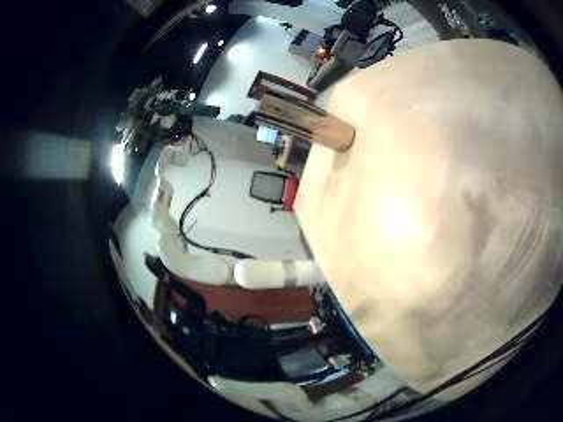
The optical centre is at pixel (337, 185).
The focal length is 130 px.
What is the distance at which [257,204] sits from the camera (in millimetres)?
2139

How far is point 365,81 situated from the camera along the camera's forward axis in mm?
409

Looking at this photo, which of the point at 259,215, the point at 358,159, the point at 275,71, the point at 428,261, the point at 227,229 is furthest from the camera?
the point at 275,71

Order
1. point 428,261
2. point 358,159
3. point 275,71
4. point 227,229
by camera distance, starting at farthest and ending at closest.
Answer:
point 275,71 → point 227,229 → point 358,159 → point 428,261

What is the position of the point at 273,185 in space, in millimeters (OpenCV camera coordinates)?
(-934, -6, 1782)

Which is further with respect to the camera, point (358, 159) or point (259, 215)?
point (259, 215)

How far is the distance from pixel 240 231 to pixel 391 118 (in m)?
2.40

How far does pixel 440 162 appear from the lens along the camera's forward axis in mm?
187

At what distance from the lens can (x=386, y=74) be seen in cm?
32.2

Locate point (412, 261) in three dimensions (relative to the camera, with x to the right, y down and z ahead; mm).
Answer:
(130, 132, 194)

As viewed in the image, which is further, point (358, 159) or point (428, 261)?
point (358, 159)

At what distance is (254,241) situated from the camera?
1.80 metres

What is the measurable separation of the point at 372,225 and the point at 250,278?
1.320ft

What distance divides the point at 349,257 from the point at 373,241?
96 millimetres

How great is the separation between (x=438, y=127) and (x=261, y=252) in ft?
7.93

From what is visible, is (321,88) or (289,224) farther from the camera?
(321,88)

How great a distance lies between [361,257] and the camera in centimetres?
28.8

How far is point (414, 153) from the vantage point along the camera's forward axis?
231 millimetres

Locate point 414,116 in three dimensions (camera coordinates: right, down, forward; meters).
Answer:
(0.161, -0.147, 0.238)

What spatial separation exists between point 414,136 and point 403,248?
22.0cm

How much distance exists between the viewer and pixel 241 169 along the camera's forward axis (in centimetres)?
215.8

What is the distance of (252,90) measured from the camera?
2553 millimetres

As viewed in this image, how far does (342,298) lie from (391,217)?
0.28 metres
